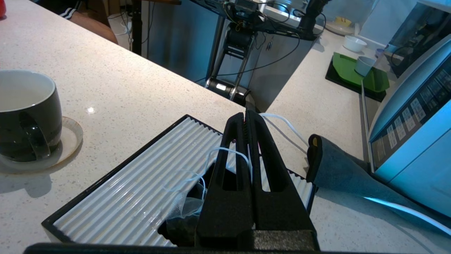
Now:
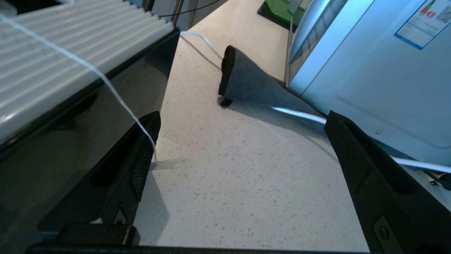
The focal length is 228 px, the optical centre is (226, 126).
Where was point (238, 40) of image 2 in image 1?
[313, 113]
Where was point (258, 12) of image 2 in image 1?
[326, 78]
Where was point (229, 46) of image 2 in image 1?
[314, 135]
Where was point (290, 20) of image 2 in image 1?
[361, 84]
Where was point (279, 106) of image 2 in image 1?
[368, 196]
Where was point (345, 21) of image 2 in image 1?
[438, 117]
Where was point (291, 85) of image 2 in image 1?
[378, 171]
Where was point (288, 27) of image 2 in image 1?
[359, 91]
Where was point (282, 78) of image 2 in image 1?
[361, 154]
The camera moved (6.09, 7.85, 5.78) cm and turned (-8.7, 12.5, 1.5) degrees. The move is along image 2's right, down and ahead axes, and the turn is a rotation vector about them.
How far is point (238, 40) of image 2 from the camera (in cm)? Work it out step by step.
In image 1: (313, 113)
Lens distortion: small
Without the rotation = (313, 113) rotated by (8.7, -12.5, -1.5) degrees = (260, 78)
Shift in y = 78 − 40 = 38 px
Pixels from centre = 78 − 126 = -48 px
Depth = (focal length × move down − pixels from centre × move ahead) / shift = (228 × 7.85 − (-48) × 5.78) / 38 = (1789.8 − (-277.44)) / 38 = 2067.24 / 38 = 54.4 cm
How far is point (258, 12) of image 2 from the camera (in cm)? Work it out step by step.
In image 1: (326, 78)
Lens distortion: small
Without the rotation = (326, 78) rotated by (8.7, -12.5, -1.5) degrees = (272, 43)
Shift in y = 43 − 12 = 31 px
Pixels from centre = 43 − 126 = -83 px
Depth = (focal length × move down − pixels from centre × move ahead) / shift = (228 × 7.85 − (-83) × 5.78) / 31 = (1789.8 − (-479.74)) / 31 = 2269.54 / 31 = 73.2 cm
